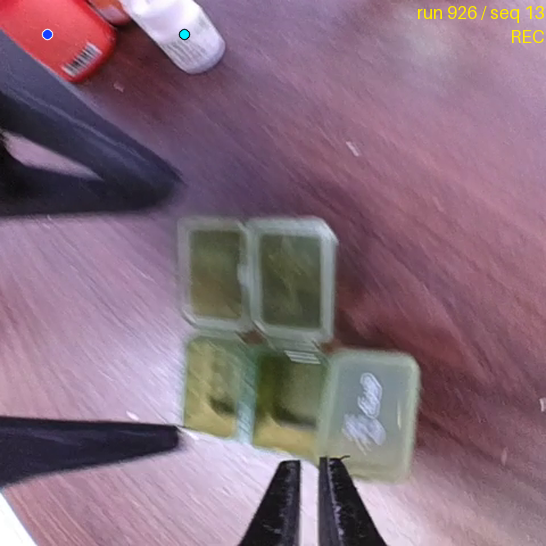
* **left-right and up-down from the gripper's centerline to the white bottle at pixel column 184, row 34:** Left 2.4 in; up 5.1 in.
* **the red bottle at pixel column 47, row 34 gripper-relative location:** Left 6.4 in; up 6.0 in; forward 6.2 in.
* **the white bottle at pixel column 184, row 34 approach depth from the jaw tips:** 5.3 in.
